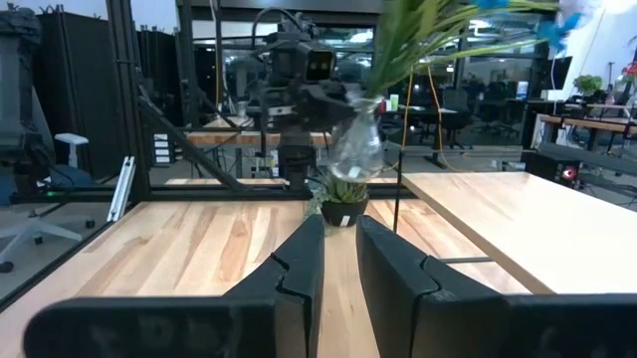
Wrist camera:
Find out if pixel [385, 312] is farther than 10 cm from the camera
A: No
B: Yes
A
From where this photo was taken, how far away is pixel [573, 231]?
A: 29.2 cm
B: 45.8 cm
A
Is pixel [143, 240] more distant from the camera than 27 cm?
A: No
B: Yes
B
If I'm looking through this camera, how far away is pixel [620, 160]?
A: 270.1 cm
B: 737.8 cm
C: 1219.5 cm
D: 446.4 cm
A
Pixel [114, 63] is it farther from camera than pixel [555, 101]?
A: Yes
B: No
B
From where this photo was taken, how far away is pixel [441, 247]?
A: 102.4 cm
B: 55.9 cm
B
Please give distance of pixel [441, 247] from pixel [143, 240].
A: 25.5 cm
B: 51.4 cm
B
